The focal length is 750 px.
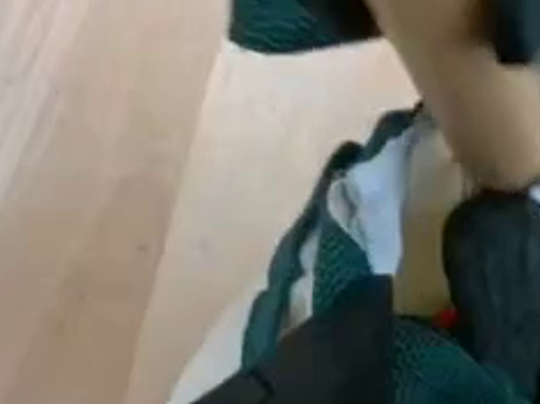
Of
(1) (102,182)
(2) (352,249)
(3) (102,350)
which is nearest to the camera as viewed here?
(2) (352,249)

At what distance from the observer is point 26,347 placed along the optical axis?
0.724ft

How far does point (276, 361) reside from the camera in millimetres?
78

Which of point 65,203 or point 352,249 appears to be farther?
point 65,203

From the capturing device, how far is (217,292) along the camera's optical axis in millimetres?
249

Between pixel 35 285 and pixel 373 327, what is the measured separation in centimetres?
16.1

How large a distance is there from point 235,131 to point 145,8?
0.06m

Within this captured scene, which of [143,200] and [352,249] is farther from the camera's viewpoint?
[143,200]

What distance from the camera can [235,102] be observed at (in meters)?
0.29

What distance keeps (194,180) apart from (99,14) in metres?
0.07

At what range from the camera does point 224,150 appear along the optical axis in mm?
275

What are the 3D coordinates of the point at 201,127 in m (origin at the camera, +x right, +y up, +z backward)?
(-0.023, 0.027, -0.276)

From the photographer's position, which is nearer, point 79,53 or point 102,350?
point 102,350

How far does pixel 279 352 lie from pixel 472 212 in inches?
1.62

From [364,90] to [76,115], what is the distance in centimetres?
11.8

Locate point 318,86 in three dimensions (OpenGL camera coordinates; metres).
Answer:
(0.021, 0.048, -0.308)

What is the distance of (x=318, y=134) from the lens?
29.6 cm

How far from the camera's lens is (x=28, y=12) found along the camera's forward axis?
0.27m

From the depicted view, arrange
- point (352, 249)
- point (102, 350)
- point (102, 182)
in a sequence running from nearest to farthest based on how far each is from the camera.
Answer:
1. point (352, 249)
2. point (102, 350)
3. point (102, 182)

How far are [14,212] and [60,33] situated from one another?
0.227ft

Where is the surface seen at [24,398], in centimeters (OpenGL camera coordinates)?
(-6.3, -5.1, -21.5)

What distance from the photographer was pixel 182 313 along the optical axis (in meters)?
0.24

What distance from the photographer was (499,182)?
0.10 meters
